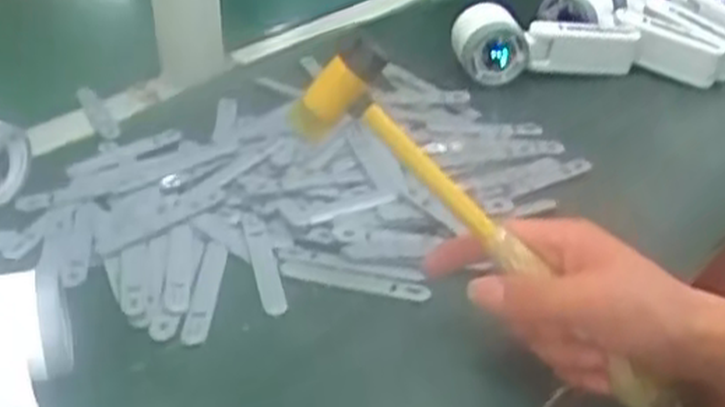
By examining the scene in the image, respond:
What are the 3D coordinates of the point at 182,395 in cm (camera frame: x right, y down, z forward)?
(-9.8, 10.4, 48.6)

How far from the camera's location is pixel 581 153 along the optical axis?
0.692 metres

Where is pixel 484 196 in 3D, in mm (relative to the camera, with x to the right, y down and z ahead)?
(88, -5, 643)

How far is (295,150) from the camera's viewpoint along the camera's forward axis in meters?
0.657

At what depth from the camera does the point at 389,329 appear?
532 millimetres

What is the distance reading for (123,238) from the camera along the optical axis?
1.874 feet

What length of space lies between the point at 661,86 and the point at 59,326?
1.849ft

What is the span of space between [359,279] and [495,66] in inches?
11.45

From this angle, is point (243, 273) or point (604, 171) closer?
point (243, 273)

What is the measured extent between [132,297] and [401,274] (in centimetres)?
16.5

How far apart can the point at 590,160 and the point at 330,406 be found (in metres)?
0.310

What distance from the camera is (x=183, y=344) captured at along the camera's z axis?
51.1cm

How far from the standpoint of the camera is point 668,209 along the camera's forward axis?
0.622m

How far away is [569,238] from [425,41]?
1.366ft

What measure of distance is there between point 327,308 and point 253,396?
79 millimetres

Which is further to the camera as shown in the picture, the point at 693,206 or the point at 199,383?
the point at 693,206

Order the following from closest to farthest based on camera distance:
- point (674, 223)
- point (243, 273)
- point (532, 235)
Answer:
1. point (532, 235)
2. point (243, 273)
3. point (674, 223)

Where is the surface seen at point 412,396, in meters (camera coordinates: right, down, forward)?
(0.028, 0.107, 0.496)

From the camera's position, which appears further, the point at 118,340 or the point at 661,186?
the point at 661,186

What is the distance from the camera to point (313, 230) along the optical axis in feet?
1.956

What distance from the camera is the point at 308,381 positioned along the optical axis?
1.634 ft

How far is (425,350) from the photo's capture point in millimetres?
521

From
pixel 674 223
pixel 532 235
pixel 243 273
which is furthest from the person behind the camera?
pixel 674 223
